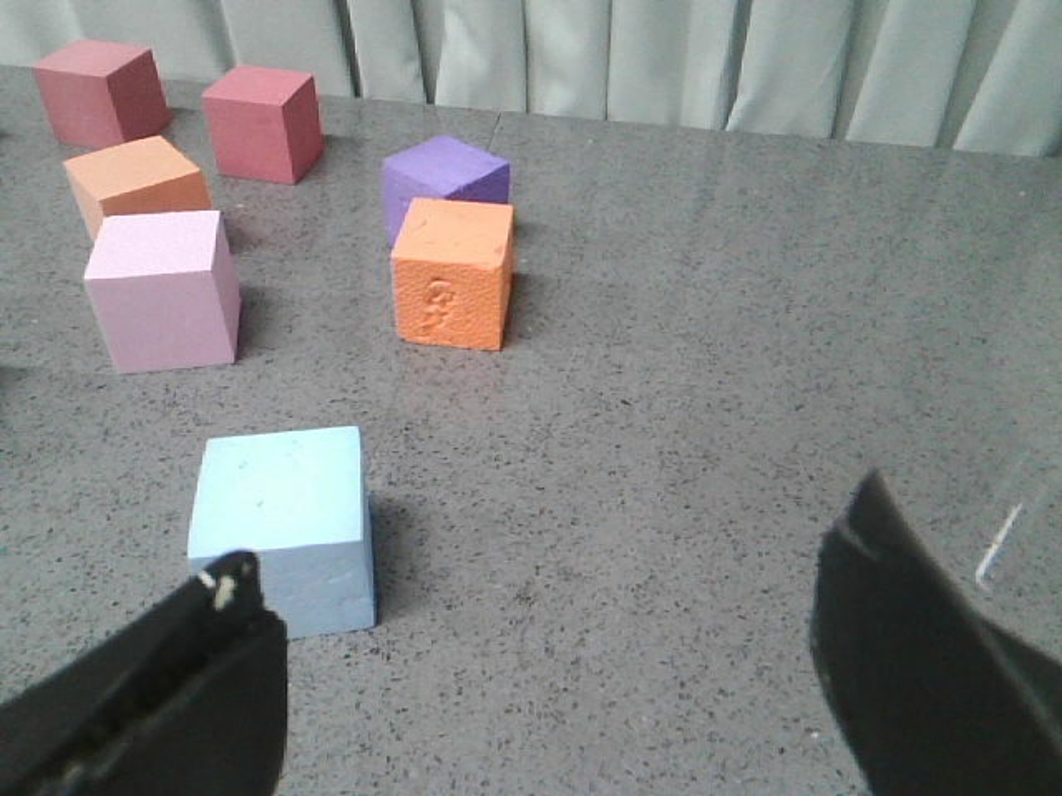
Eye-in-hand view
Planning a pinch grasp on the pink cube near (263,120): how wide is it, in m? Looks like 0.079 meters.
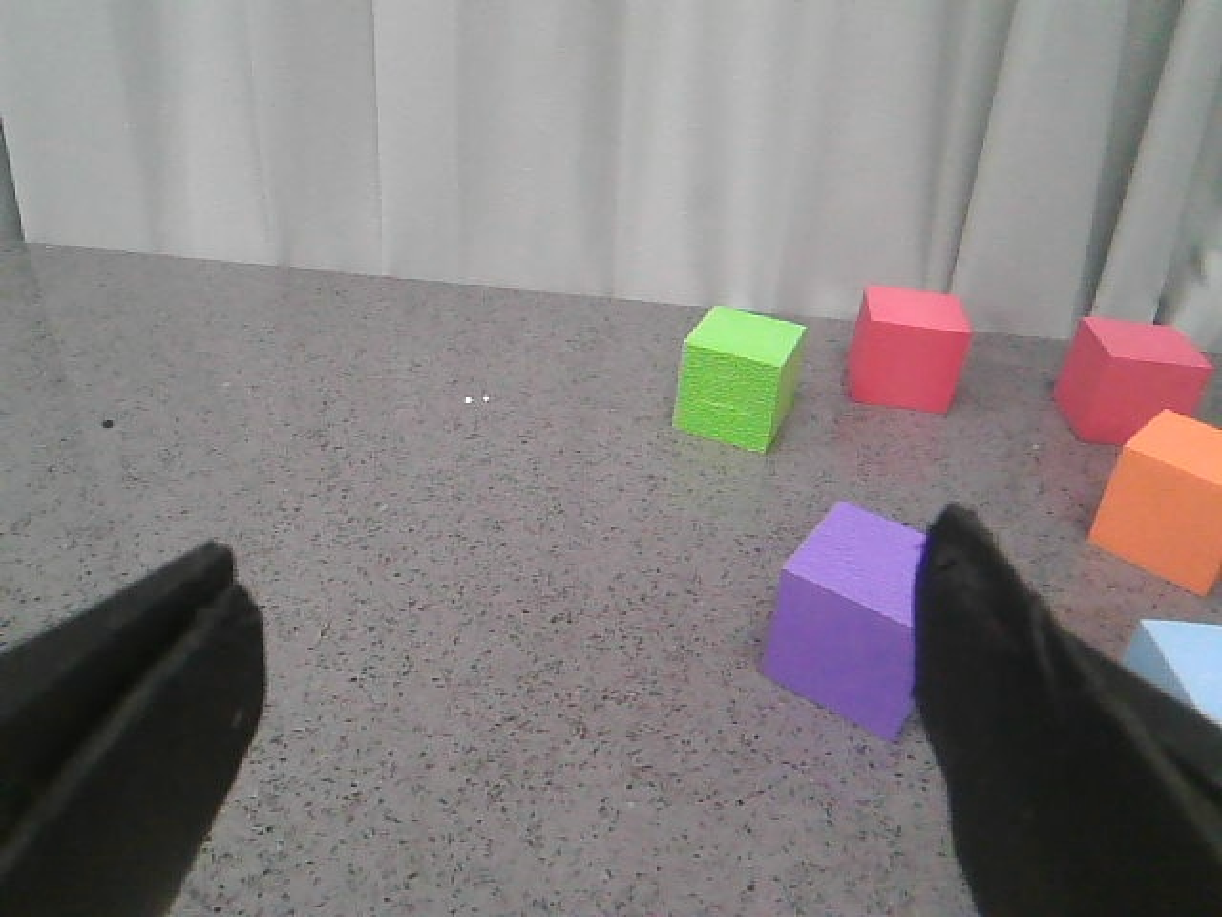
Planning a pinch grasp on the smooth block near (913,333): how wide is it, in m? Looks like 0.068 meters.
